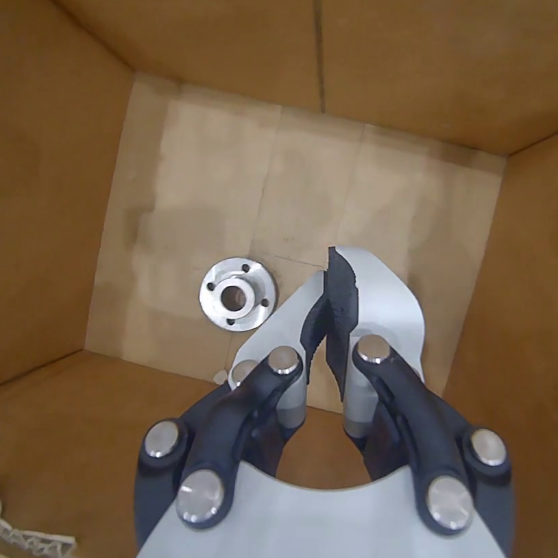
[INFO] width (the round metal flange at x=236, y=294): 57 mm
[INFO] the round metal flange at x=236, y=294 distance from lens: 248 mm
